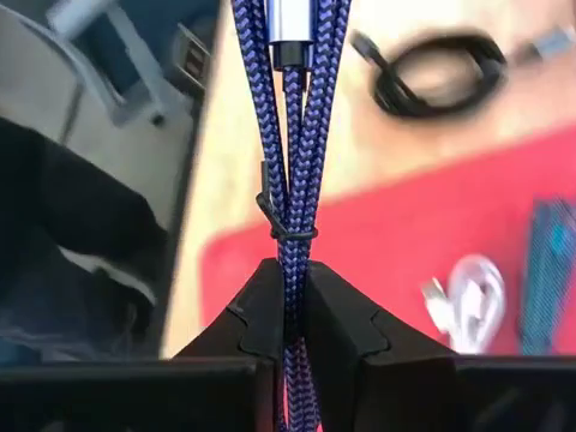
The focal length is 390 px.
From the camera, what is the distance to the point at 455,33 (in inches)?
12.16

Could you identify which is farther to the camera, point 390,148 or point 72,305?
point 72,305

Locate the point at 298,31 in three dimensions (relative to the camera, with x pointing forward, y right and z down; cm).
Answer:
(8.4, 0.2, -4.0)

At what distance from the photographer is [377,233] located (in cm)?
29.4

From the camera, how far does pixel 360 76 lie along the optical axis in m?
0.347

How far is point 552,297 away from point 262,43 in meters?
0.227

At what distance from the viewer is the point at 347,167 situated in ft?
1.069

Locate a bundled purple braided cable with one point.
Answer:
(291,133)

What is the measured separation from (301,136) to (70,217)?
85.7 cm

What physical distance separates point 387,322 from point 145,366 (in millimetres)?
49

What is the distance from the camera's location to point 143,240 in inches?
39.11

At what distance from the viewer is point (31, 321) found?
73.6 cm

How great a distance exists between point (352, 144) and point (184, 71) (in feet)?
0.626

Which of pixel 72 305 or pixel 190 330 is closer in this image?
pixel 190 330

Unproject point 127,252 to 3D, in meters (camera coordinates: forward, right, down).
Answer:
(0.961, -0.403, 0.092)

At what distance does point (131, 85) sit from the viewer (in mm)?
1121

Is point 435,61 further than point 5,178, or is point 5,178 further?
point 5,178

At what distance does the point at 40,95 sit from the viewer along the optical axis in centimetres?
229.0
